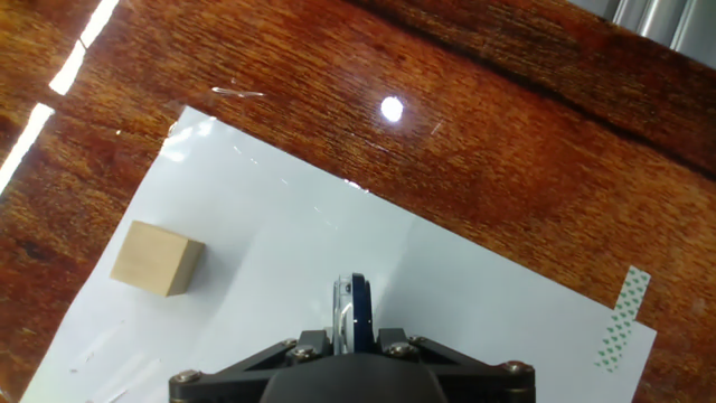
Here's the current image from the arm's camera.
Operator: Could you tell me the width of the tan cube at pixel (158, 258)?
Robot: 3.7 centimeters wide.
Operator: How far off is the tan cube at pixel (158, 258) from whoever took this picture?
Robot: It's 25.4 centimeters away.
